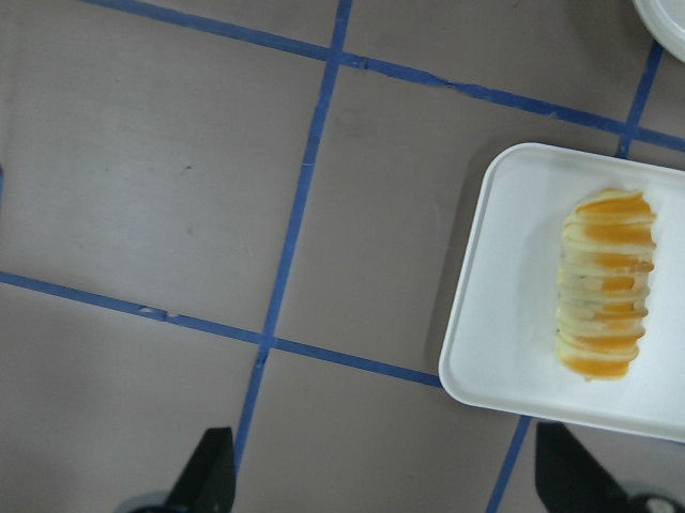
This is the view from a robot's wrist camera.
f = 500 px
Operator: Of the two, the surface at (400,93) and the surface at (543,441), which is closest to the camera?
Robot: The surface at (543,441)
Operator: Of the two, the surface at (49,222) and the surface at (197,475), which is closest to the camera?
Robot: The surface at (197,475)
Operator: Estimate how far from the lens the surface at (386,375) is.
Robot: 16.9 in
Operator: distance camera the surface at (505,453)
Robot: 17.4 in
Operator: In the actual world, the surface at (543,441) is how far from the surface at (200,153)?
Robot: 13.2 in
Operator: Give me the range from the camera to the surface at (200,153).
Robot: 15.6 in
